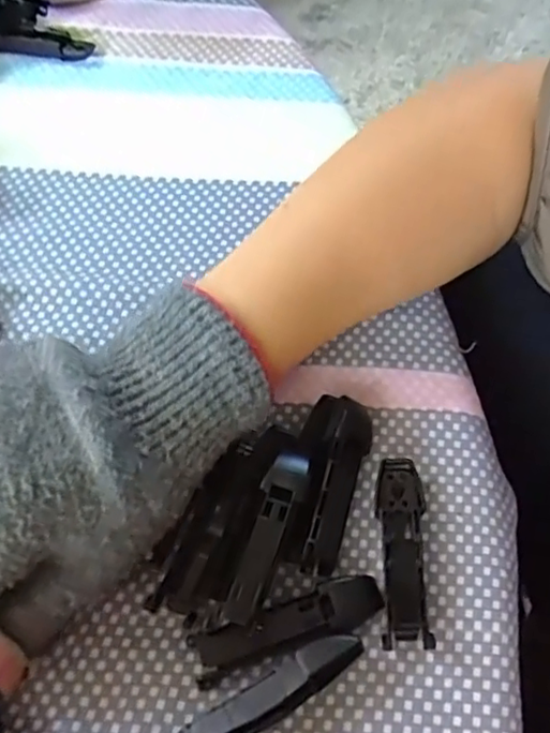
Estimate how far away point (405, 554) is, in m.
0.252
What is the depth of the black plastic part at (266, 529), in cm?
24.3
